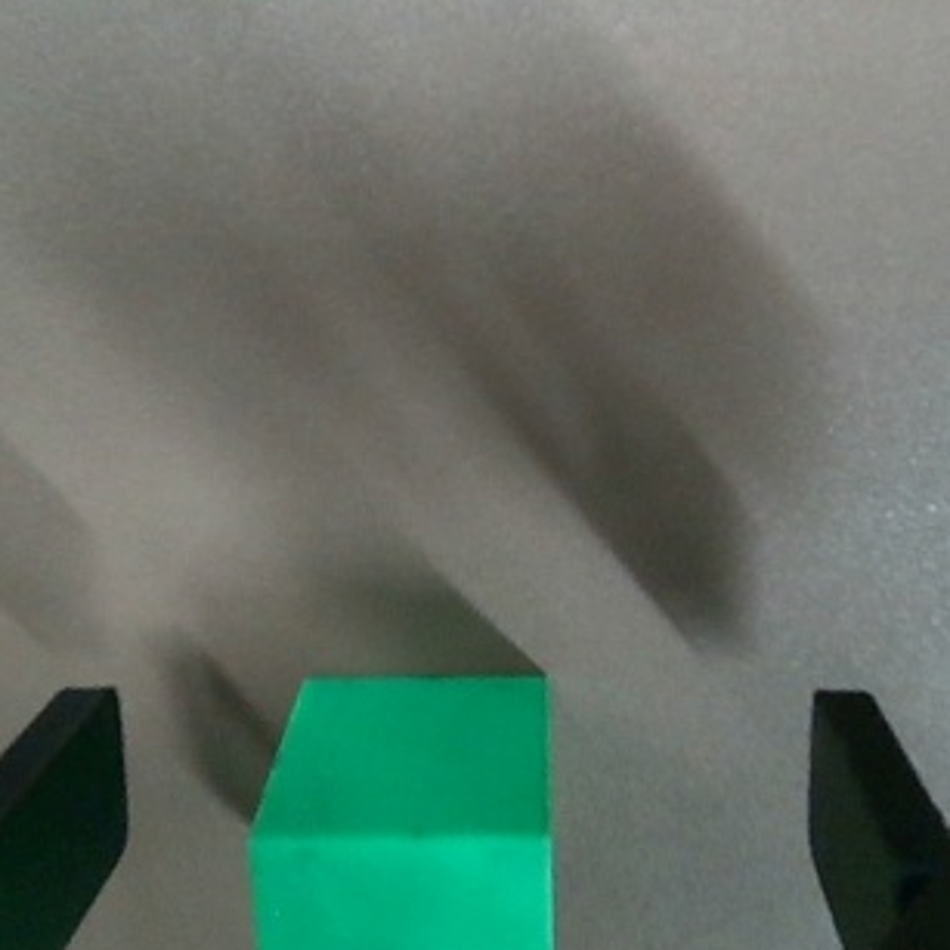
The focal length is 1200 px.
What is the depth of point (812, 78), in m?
0.141
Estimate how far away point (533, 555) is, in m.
0.155
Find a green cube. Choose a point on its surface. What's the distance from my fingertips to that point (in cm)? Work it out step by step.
Where the fingertips would meet: at (469, 770), depth ~ 16.4 cm
Green cube: at (406, 861), depth ~ 13.0 cm
Ahead = object depth - fingertip depth = 13.0 - 16.4 = -3.4 cm
Right of the fingertips ~ -0.5 cm
Down from the fingertips ~ -0.3 cm
Distance = sqrt(ahead**2 + right**2 + down**2) = sqrt((-3.4)**2 + (-0.5)**2 + (-0.3)**2) = 3.4 cm
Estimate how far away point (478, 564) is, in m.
0.155
